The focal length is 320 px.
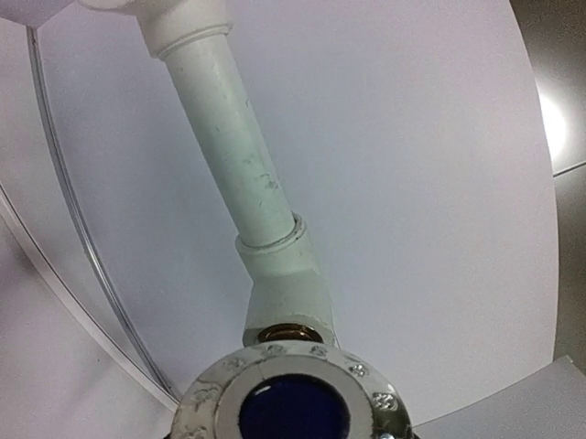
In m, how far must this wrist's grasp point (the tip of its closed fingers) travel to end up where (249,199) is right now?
0.067

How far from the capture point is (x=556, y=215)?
510 millimetres

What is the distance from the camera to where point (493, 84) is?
0.458 m

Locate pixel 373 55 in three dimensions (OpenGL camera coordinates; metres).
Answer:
(0.143, 0.272, -0.458)

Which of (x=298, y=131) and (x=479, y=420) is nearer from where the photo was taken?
(x=298, y=131)

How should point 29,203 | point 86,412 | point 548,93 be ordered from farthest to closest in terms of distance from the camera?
point 548,93 → point 29,203 → point 86,412

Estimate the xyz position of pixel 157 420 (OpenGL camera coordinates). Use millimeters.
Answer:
(-252, -394, -500)

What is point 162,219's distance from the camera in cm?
53.0

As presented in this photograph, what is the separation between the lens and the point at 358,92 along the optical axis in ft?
1.557

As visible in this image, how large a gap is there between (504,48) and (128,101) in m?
0.703

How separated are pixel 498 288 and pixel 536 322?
19.2 cm

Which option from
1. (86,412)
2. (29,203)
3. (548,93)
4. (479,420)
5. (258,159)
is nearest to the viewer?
(258,159)

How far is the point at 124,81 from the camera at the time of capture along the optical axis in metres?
0.473

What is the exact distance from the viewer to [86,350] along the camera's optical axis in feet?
1.335

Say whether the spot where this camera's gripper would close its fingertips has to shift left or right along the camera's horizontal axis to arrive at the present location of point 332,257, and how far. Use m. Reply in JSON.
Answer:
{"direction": "right", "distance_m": 0.078}

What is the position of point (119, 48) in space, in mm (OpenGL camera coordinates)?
(-301, 312, -457)

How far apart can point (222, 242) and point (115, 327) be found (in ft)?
0.869

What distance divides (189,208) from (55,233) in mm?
242

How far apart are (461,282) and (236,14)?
640 millimetres

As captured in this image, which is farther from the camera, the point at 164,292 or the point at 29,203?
the point at 164,292

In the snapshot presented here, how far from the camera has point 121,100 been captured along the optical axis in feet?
1.577

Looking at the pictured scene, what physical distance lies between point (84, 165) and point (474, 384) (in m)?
0.995

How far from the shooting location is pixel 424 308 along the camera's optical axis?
0.561 metres

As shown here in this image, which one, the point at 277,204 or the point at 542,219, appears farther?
the point at 542,219

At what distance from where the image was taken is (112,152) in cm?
50.3

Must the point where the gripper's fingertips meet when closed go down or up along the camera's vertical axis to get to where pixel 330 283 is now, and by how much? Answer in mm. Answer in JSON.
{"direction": "down", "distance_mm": 61}

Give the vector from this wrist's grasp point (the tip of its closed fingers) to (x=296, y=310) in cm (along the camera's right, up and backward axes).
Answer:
(0.2, 1.5, -2.9)
